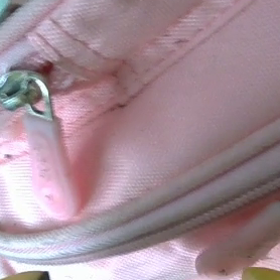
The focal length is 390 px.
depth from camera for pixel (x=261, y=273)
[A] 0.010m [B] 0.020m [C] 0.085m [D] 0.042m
[C]
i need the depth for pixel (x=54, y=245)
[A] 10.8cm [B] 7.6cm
[A]
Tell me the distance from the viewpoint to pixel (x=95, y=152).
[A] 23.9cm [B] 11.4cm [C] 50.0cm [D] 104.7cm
[B]
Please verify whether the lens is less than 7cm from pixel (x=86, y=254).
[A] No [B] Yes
[A]
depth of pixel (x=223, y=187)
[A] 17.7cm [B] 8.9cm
[B]
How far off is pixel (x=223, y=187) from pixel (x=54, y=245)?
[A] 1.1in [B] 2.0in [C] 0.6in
[B]
